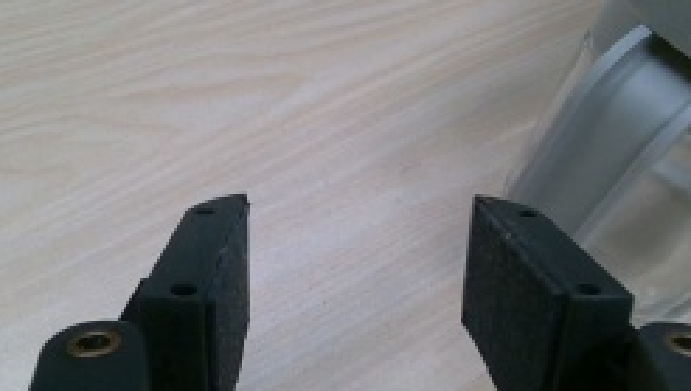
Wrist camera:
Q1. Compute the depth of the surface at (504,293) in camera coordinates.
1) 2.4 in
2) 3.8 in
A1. 2

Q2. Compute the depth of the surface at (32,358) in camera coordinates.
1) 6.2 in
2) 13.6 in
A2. 1

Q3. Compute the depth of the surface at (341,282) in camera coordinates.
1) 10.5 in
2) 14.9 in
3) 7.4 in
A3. 3

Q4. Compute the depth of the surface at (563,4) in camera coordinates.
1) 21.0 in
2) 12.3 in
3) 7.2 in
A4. 2

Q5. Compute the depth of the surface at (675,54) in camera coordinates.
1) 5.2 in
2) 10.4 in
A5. 1

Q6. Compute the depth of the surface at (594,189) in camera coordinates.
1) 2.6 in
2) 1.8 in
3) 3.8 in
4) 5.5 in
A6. 4

